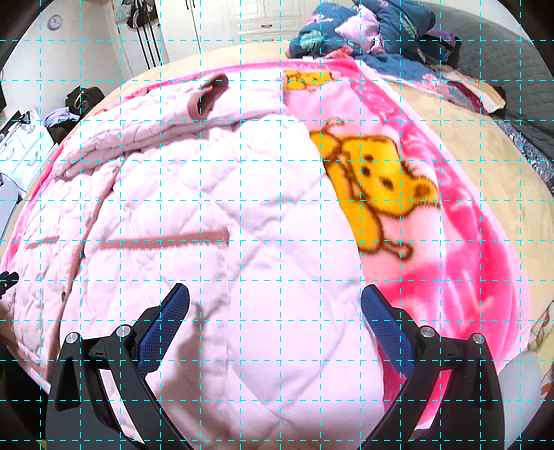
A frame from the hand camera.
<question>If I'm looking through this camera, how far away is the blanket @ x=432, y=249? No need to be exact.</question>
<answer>138mm</answer>
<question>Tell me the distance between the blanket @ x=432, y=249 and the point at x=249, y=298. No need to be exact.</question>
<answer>147mm</answer>
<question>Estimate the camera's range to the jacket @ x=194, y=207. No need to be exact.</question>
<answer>174mm</answer>
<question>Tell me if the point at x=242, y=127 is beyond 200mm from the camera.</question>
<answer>Yes</answer>
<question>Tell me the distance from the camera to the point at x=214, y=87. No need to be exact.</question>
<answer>272mm</answer>
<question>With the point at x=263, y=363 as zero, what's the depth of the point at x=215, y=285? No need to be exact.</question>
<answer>36mm</answer>
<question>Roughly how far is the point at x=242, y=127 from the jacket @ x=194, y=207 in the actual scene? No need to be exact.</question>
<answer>131mm</answer>
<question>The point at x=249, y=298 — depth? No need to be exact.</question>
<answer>120mm</answer>
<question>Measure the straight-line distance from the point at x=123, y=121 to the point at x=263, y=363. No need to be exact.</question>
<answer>360mm</answer>
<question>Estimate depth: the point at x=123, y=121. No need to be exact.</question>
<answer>238mm</answer>
